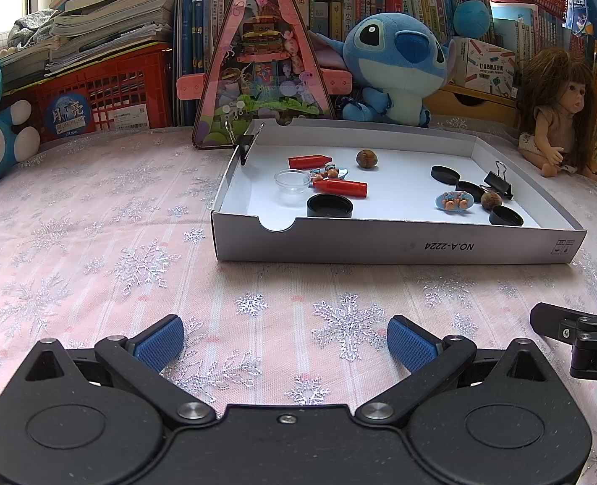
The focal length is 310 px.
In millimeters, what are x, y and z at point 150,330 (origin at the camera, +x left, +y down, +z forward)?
(59, 35, 113)

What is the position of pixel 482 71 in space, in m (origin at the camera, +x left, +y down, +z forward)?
(-0.333, -0.305, 0.429)

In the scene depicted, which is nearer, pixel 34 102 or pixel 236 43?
pixel 236 43

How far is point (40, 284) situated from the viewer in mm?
163

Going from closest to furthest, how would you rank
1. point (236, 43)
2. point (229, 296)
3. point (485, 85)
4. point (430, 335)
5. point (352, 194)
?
point (430, 335) → point (229, 296) → point (352, 194) → point (236, 43) → point (485, 85)

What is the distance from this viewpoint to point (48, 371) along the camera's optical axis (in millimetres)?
68

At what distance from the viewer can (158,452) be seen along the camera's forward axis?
45 millimetres

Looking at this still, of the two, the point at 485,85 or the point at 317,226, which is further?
the point at 485,85

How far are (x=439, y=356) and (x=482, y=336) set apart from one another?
94 mm

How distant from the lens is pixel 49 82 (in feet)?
1.096

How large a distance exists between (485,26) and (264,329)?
60.0 cm

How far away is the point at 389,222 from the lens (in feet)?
0.574

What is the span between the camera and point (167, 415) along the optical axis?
2.21 inches

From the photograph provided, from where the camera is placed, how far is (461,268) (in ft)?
0.637

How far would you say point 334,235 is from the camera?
0.180 m

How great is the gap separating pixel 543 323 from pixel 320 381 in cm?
14.0

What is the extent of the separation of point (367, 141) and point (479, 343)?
287 mm

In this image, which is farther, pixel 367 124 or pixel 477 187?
pixel 367 124

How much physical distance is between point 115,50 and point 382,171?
393 millimetres

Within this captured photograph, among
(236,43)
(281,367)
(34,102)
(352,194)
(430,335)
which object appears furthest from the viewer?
(34,102)

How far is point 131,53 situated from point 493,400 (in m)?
0.512

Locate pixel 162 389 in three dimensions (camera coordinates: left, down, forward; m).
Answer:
(0.032, 0.035, 0.064)

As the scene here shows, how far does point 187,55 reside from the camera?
387 millimetres
